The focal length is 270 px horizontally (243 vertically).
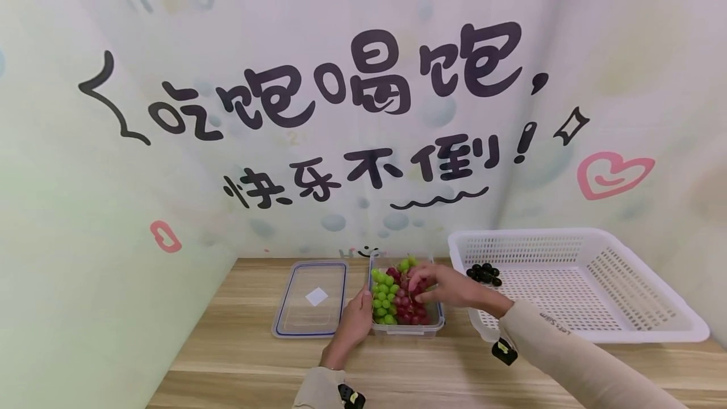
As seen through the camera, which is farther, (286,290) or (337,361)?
(286,290)

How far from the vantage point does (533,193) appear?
1.854ft

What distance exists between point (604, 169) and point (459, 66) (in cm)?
38.2

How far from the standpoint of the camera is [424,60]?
398 mm

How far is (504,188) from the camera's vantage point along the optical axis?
1.800ft

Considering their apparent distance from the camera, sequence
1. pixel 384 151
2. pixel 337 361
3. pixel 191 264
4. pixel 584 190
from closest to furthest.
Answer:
pixel 337 361 < pixel 384 151 < pixel 584 190 < pixel 191 264

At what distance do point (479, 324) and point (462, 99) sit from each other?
15.99 inches

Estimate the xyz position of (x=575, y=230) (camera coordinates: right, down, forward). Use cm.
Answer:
(46.5, 6.4, 59.9)

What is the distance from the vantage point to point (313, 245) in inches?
27.64

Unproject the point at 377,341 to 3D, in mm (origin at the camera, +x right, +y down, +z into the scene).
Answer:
(25, 297, 532)

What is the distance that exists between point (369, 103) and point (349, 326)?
0.416m

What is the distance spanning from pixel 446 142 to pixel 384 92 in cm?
14.5

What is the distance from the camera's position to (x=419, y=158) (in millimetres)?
508

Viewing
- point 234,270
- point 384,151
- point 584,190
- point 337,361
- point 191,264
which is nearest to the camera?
point 337,361

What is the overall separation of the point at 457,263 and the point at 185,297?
628mm

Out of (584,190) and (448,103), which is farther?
(584,190)

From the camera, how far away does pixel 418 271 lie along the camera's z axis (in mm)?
495

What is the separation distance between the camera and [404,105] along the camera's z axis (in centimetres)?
44.5

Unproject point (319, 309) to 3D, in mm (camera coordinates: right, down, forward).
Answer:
(-100, 257, 601)

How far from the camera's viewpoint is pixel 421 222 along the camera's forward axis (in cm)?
62.5

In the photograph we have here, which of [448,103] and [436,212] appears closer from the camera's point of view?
[448,103]

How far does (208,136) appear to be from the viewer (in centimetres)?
48.8

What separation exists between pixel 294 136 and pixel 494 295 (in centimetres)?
43.2
